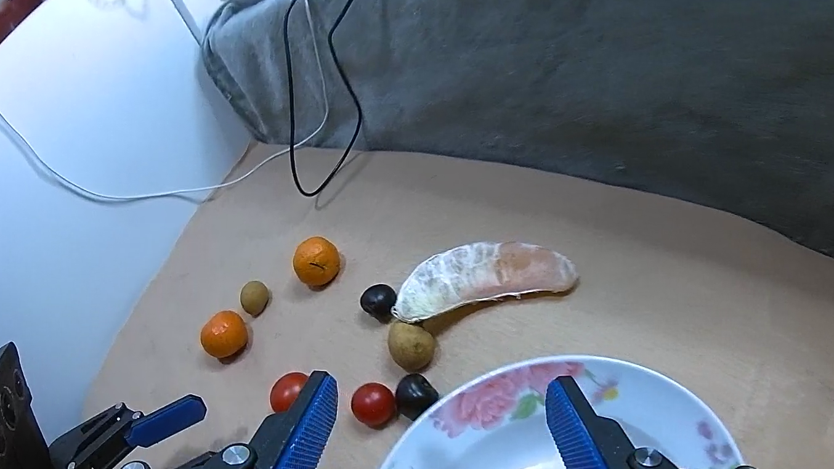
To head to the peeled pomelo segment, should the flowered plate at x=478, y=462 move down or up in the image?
up
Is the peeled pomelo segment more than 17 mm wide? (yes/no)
Yes.
